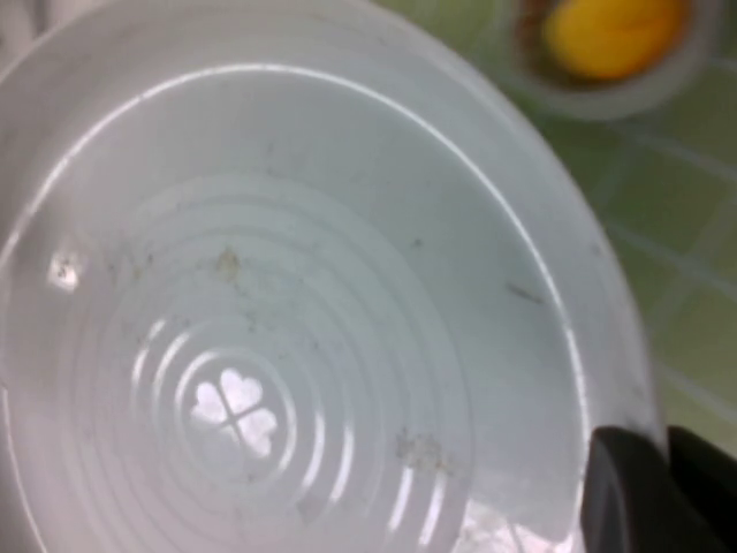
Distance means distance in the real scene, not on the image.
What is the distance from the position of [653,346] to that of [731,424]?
0.132ft

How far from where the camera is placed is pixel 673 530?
0.275ft

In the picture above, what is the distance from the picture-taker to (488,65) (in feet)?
1.16

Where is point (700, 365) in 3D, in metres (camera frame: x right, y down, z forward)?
(0.128, 0.028, 0.269)

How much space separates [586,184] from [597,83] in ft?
0.14

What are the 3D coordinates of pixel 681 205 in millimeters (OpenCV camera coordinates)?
(128, -35, 286)

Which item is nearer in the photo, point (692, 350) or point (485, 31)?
point (692, 350)

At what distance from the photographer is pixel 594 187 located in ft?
1.01

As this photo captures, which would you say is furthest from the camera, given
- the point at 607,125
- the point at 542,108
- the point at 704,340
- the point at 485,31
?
the point at 485,31

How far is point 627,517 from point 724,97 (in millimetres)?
248

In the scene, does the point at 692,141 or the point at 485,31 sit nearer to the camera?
the point at 692,141

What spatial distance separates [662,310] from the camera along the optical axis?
281mm

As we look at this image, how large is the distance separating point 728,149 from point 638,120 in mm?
39

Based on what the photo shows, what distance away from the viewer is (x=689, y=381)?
0.886 feet

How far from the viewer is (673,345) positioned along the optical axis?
0.28 metres

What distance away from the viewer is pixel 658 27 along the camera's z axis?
0.28 m

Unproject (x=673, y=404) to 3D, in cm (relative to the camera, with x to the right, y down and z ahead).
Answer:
(11.8, 4.3, 27.2)

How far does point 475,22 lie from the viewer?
1.200 ft

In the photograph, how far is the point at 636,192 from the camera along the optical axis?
0.976 feet

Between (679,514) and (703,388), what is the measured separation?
20.1 cm

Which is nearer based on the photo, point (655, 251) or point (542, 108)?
point (655, 251)

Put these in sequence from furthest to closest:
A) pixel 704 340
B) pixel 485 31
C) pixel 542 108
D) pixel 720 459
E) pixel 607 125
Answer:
pixel 485 31 > pixel 542 108 > pixel 607 125 > pixel 704 340 > pixel 720 459

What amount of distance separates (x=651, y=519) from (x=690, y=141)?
0.24 m
